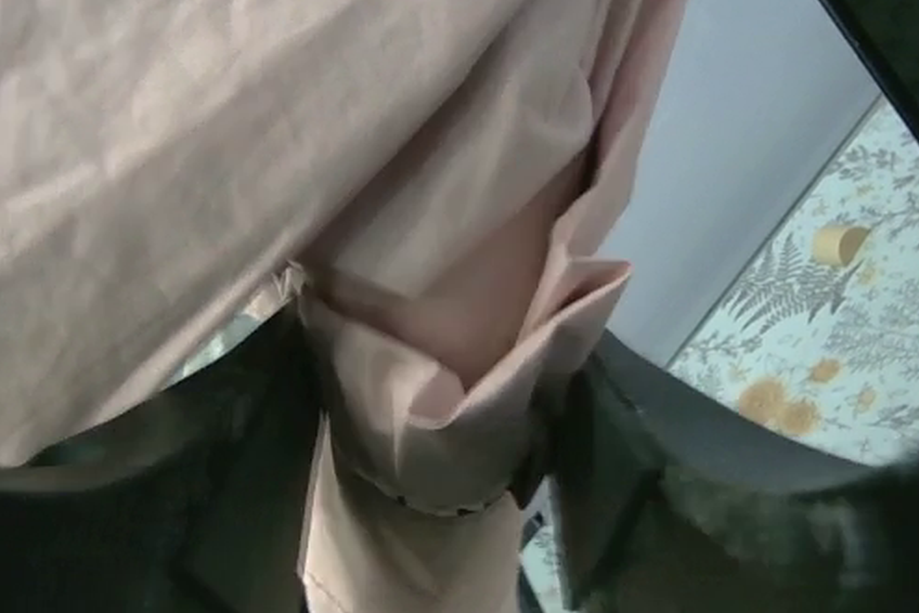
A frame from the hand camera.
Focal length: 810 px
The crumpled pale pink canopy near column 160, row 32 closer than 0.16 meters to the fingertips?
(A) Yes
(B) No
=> (A) Yes
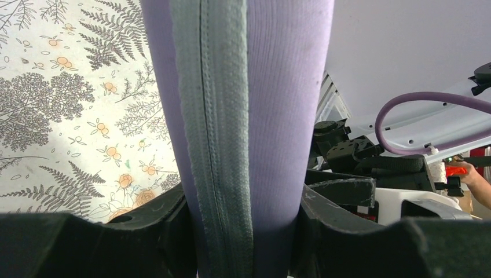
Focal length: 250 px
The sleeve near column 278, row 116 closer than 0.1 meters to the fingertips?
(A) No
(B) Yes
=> (B) Yes
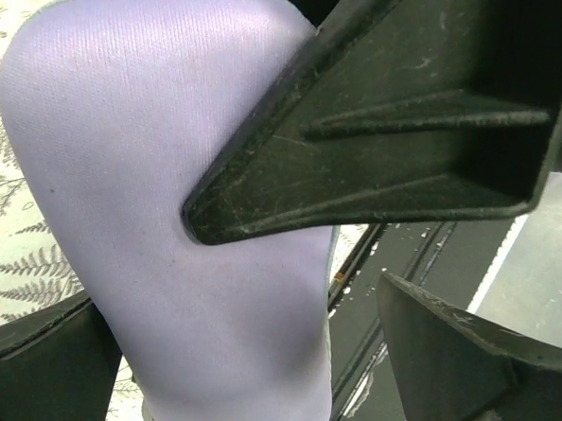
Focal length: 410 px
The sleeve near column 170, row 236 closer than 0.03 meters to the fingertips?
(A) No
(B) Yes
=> (A) No
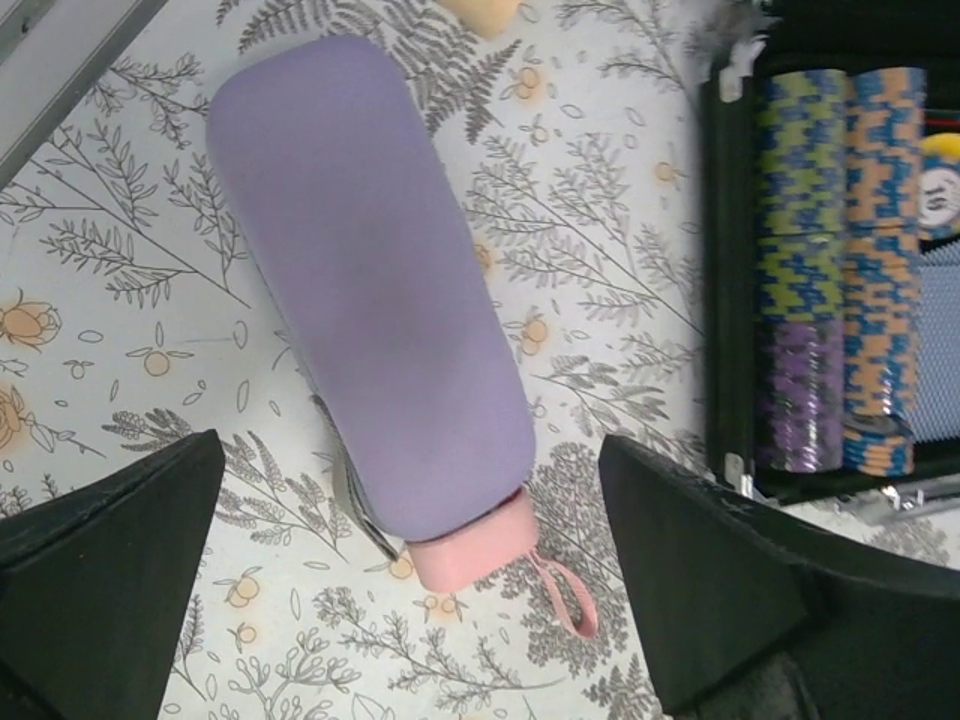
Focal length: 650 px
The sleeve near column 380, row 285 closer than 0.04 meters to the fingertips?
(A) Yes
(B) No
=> (B) No
